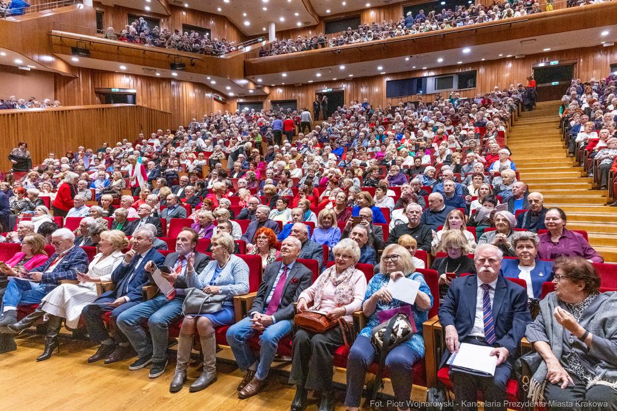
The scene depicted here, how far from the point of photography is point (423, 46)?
9781 millimetres

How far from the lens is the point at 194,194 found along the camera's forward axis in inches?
184

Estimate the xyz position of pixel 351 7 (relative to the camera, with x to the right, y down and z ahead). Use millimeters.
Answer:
(1391, -6399, 12414)

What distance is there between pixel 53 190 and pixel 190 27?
29.7 feet

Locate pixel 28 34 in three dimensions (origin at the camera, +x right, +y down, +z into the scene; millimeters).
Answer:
(-6330, -3862, 8680)

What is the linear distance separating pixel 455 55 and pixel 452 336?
1027 cm

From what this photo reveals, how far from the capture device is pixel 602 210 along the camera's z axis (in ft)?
11.9

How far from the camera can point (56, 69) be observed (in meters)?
9.76

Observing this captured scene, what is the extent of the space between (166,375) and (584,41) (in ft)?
37.4

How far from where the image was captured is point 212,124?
1013 cm

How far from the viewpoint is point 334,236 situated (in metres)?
2.86

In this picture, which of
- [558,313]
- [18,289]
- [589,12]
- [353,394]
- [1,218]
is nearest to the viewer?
[558,313]

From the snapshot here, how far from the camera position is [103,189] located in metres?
5.64

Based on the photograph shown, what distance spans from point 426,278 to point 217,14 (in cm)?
1378

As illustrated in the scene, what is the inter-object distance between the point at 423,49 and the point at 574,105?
450 centimetres

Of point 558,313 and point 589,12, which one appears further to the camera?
point 589,12

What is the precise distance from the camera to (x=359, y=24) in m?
12.7

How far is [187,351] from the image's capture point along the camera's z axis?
6.50ft

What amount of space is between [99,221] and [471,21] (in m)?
9.48

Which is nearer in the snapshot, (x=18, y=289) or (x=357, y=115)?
(x=18, y=289)

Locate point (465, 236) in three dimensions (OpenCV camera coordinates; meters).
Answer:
(0.92, 0.18, 2.25)

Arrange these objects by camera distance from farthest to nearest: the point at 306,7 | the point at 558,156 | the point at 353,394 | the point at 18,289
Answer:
1. the point at 306,7
2. the point at 558,156
3. the point at 18,289
4. the point at 353,394

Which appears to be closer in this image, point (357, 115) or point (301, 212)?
point (301, 212)
